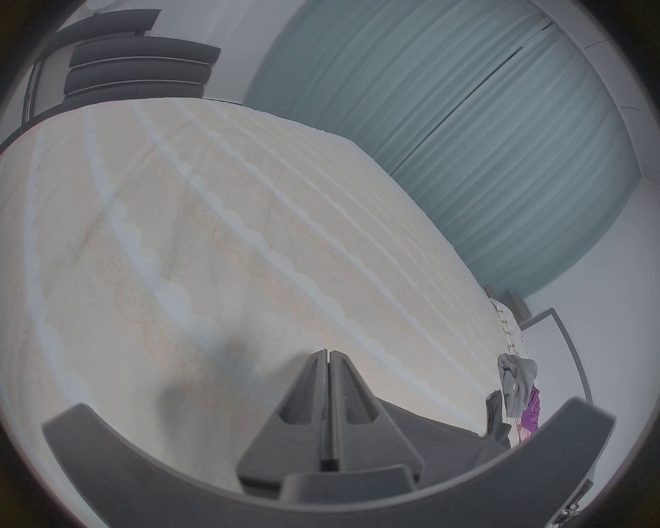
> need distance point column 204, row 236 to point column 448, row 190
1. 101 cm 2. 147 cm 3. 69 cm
2
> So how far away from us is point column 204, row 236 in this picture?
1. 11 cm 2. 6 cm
1
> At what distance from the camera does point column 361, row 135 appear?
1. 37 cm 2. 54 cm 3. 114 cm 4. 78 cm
3
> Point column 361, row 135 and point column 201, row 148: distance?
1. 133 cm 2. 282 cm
1
